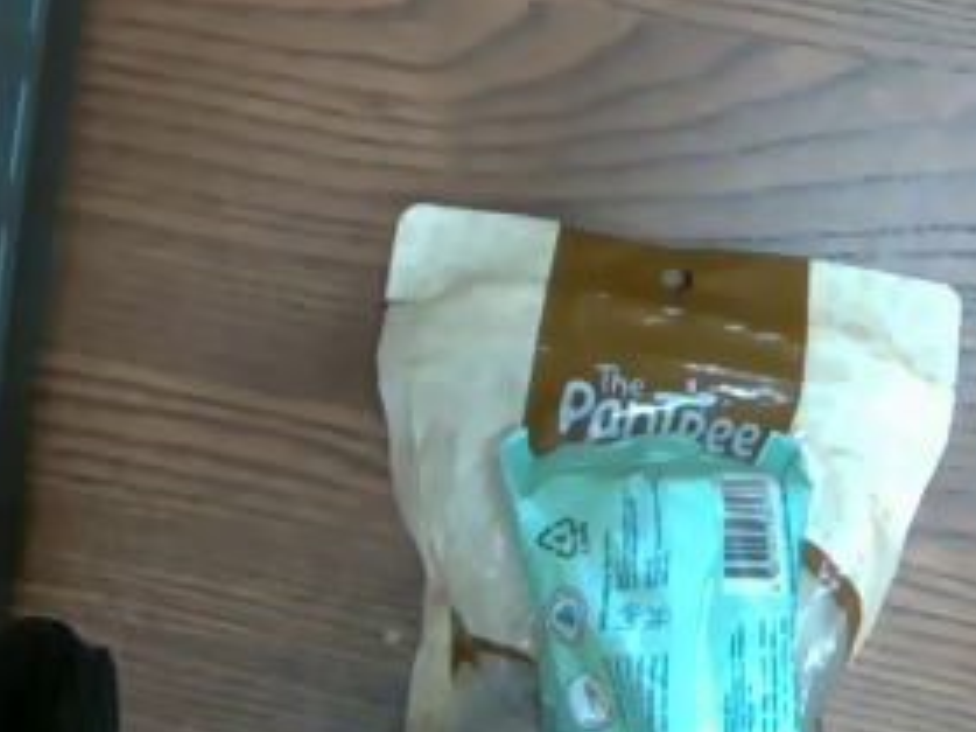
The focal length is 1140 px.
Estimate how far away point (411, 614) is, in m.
0.32
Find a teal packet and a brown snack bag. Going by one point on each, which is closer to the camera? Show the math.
Teal packet: at (659, 527), depth ≈ 26.5 cm
Brown snack bag: at (575, 334), depth ≈ 29.2 cm
Compare the depths: 26.5 < 29.2
Answer: teal packet
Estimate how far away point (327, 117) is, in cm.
31.7
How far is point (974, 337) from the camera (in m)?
0.31
